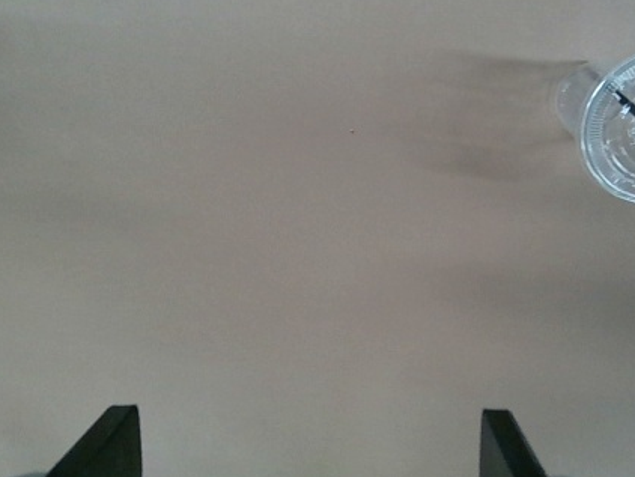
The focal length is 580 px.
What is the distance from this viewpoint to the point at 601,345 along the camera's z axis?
55.2 cm

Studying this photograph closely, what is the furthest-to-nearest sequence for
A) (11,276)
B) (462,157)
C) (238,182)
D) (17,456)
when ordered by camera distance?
1. (17,456)
2. (11,276)
3. (238,182)
4. (462,157)

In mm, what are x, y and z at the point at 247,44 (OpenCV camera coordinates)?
(-59, -165, 492)

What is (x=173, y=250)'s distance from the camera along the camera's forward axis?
22.49 inches

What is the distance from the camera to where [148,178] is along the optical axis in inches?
21.54

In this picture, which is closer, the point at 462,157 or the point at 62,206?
the point at 462,157

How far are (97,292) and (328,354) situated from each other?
0.786 ft

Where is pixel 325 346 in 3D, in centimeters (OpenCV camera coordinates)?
(0.9, 10.8, 59.0)

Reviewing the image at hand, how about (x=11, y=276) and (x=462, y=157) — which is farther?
(x=11, y=276)

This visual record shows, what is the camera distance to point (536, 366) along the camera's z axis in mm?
568

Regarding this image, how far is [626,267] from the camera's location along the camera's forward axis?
520 mm

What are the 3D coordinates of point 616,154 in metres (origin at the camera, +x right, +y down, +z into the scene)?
(0.188, -0.053, 0.352)

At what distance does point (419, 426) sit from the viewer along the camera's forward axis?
0.611 meters

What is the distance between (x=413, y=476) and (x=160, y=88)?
0.474m

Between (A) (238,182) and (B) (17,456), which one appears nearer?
(A) (238,182)

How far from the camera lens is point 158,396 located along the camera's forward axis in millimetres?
637

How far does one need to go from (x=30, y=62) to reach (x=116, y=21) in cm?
8.9

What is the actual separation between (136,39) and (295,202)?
0.197 metres

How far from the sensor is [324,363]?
0.596 m

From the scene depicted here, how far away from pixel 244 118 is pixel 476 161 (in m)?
0.208

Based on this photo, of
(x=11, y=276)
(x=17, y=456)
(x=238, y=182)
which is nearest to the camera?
(x=238, y=182)

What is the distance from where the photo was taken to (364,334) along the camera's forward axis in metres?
0.579

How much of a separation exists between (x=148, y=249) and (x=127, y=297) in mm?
60
